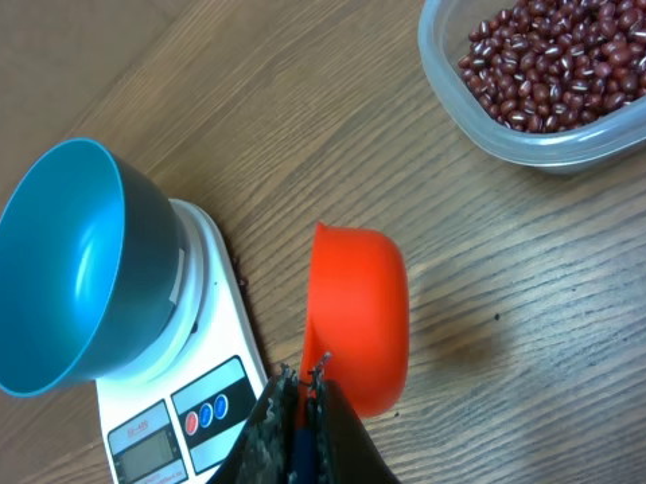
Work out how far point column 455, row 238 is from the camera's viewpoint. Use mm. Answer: From where the picture was taken, point column 455, row 238 is about 248 mm away.
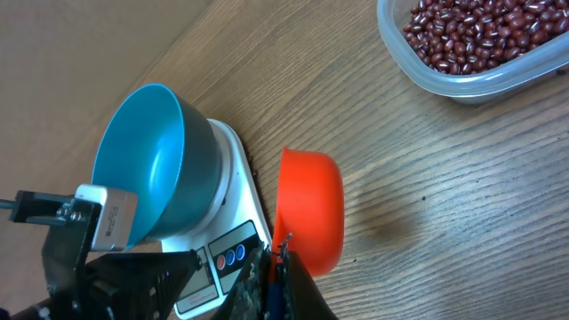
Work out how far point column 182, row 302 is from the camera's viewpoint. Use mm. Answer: From where the picture was taken, point column 182, row 302 is about 324 mm away.
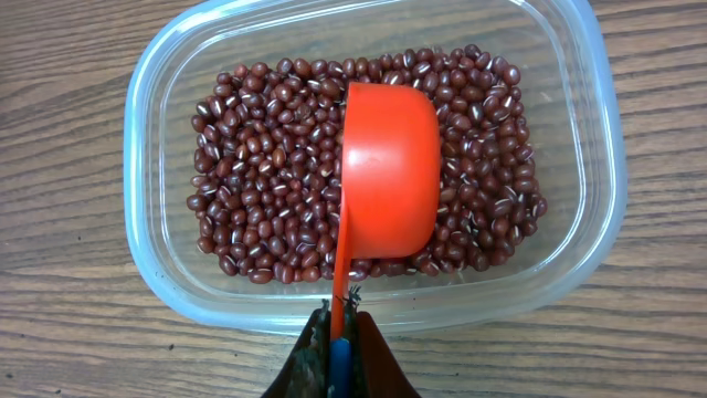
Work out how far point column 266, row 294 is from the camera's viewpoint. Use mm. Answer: From where the picture was taken, point column 266, row 294 is about 181 mm away.
